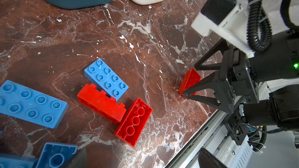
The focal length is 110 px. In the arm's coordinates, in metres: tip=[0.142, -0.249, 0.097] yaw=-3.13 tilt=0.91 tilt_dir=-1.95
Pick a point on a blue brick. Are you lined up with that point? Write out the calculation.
Blue brick: at (106, 79)
Going straight down, the gripper lands at: (114, 147)
Error right in the image ~ -0.025 m
Error up in the image ~ 0.093 m
Image right, in the arm's axes = (cos(yaw), sin(yaw)) = (cos(-3.13), sin(-3.13)) = (-1.000, -0.012)
Image up, in the arm's axes = (-sin(yaw), cos(yaw)) = (0.012, -1.000)
Move = error right * image right + error up * image up = -0.025 * (-1.000, -0.012) + 0.093 * (0.012, -1.000) = (0.026, -0.093) m
New position = tip + move = (0.142, -0.249) + (0.026, -0.093) = (0.168, -0.342) m
Distance to move = sqrt(0.026**2 + (-0.093)**2) = 0.097 m
Lined up (within 0.02 m)? 0.097 >= 0.02, so no
